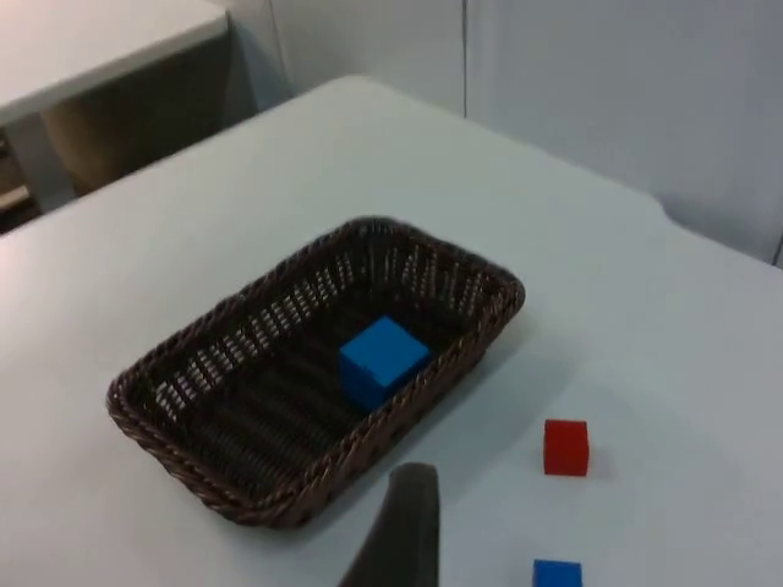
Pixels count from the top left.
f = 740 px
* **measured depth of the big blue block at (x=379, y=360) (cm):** 54.2
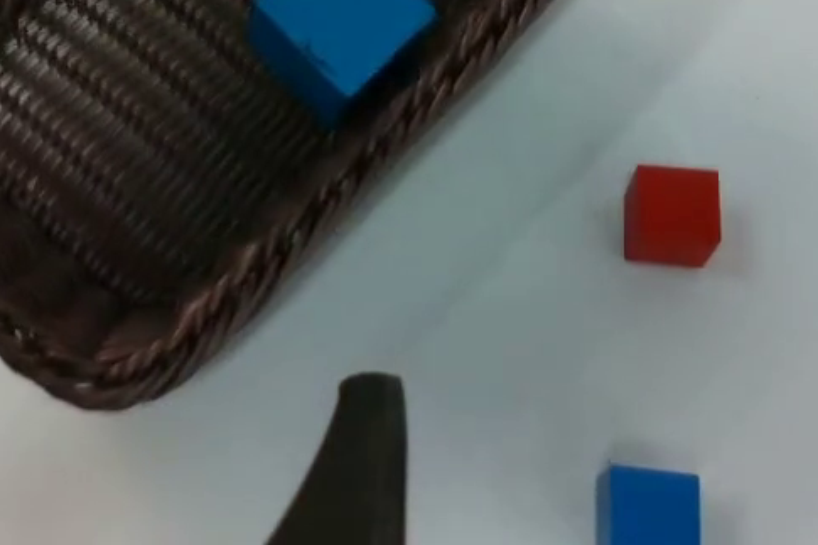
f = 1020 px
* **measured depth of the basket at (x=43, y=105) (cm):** 42.6
